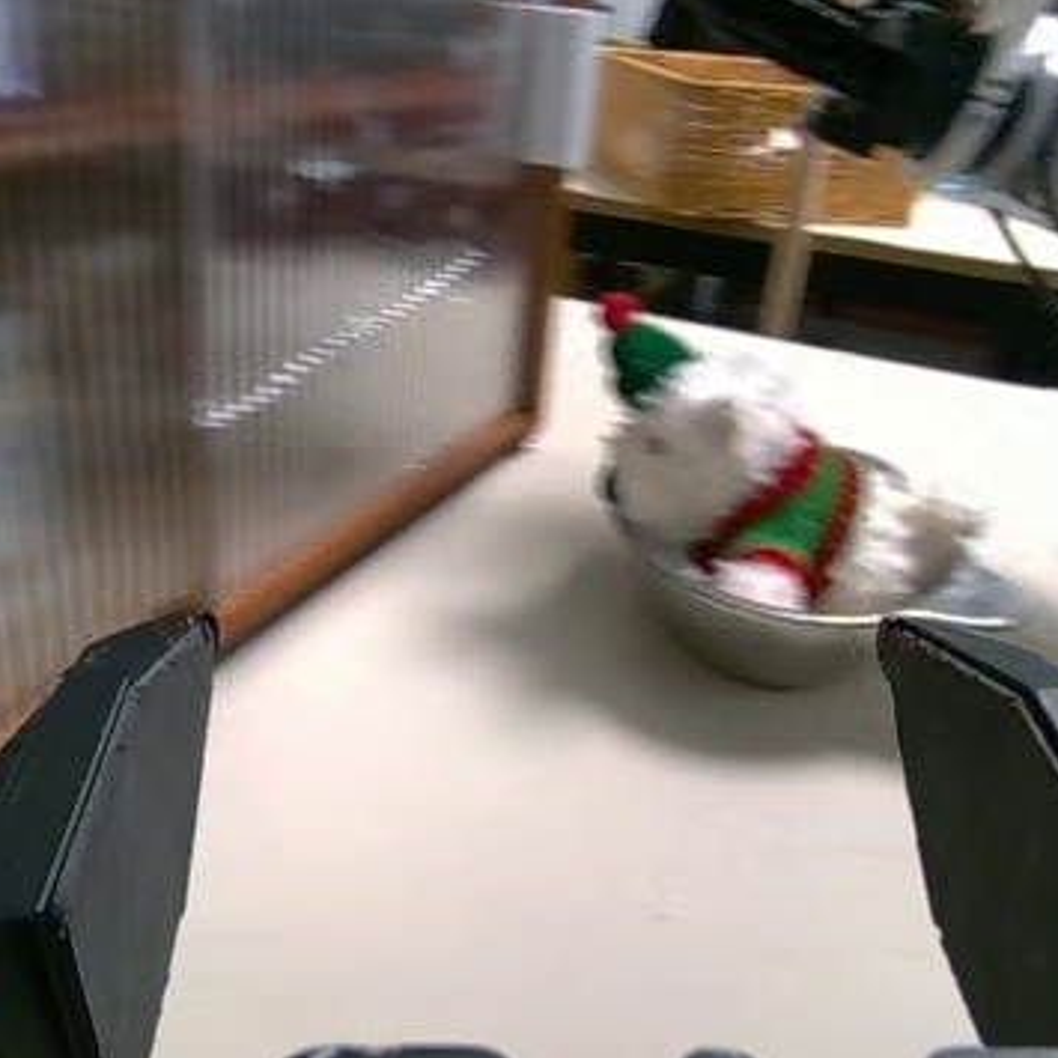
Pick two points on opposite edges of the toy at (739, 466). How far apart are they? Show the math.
Actual size ≈ 12.3 cm
Edges: (615, 381), (921, 592)
Size in pixels = √((921 - 615)² + (592 - 381)²) = 372 px
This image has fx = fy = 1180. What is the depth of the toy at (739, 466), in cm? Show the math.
Distance from the camera = focal length × actual size / size in pixels = 1180 × 12.3 / 372 = 39.0 cm
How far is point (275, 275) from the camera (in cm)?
35.8
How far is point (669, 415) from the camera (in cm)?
37.7
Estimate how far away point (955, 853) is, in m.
0.096
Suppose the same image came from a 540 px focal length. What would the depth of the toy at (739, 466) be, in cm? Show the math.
Distance from the camera = focal length × actual size / size in pixels = 540 × 12.3 / 372 = 17.9 cm
